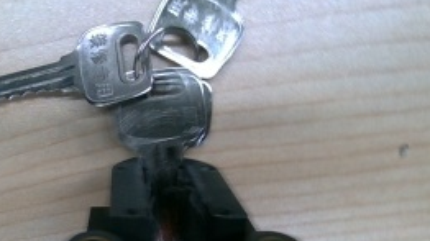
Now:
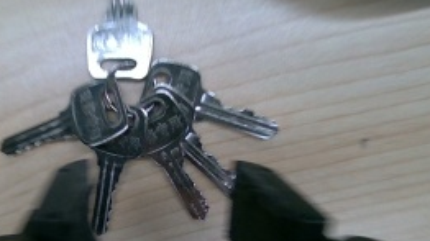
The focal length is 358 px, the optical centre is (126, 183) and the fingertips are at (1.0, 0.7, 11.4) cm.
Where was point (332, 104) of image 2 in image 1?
[371, 97]
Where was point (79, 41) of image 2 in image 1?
out of view
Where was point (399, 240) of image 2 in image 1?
out of view
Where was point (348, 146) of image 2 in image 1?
[383, 152]
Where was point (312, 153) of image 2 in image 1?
[338, 156]
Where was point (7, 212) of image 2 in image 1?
out of view
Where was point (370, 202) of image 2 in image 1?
[398, 224]
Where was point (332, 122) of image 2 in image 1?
[367, 120]
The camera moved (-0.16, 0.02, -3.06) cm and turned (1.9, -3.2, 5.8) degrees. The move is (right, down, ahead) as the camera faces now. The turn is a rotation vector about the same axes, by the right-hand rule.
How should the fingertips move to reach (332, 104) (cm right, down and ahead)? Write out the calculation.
Same point in image 1: (371, 97)
Lens distortion: small
With the camera's turn undone = (371, 97) rotated by (-1.9, 3.2, -5.8) degrees = (389, 80)
Shift in x = 389 − 332 = 57 px
Pixels from centre = 389 − 126 = 263 px
Depth = (focal length × move right − pixels from centre × move ahead) / shift = (358 × (-0.16) − 263 × (-3.06)) / 57 = (-57.28 − (-804.78)) / 57 = 747.5 / 57 = 13.1 cm
Right of the camera = (x − centre x) × depth / focal length = (332 − 126) × 13.1 / 358 = 7.5 cm
Down from the camera = (y − centre y) × depth / focal length = (104 − 183) × 13.1 / 358 = -2.9 cm
From the fingertips = (right, down, depth) − fingertips = (7.5, -2.9, 13.1) − (1.0, 0.7, 11.4) = (6.5, -3.6, 1.7) cm
Between the fingers? no
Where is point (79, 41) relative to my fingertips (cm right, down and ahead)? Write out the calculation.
Same point in image 1: out of view, so can't triangulate
Depth ≈ 13.1 cm
Right of the camera = (x − centre x) × depth / focal length = (79 − 126) × 13.1 / 358 = -1.7 cm
Down from the camera = (y − centre y) × depth / focal length = (41 − 183) × 13.1 / 358 = -5.2 cm
From the fingertips = (right, down, depth) − fingertips = (-1.7, -5.2, 13.1) − (1.0, 0.7, 11.4) = (-2.7, -5.9, 1.7) cm
Between the fingers? no
